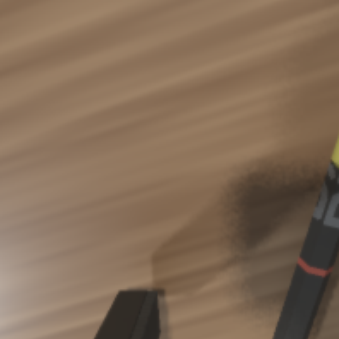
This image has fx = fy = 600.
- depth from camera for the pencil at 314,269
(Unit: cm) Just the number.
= 13.0
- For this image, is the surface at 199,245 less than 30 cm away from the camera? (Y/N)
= Y
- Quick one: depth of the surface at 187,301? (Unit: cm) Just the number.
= 14.7
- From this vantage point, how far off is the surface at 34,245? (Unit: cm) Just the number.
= 14.8
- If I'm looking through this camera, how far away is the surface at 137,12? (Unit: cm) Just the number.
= 12.7
